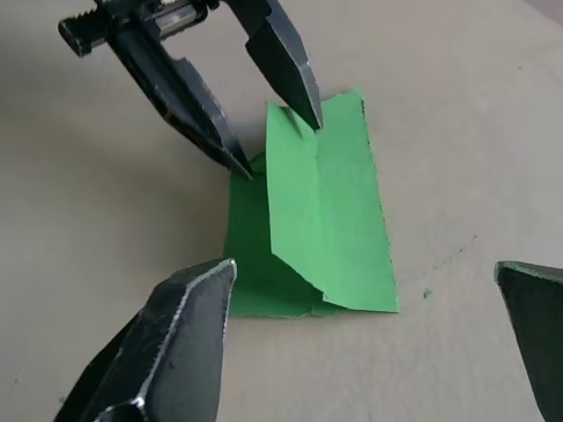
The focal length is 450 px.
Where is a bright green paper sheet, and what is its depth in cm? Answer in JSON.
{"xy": [306, 242], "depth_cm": 18.0}
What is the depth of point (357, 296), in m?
0.181
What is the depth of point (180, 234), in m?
0.188
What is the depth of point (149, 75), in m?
0.166
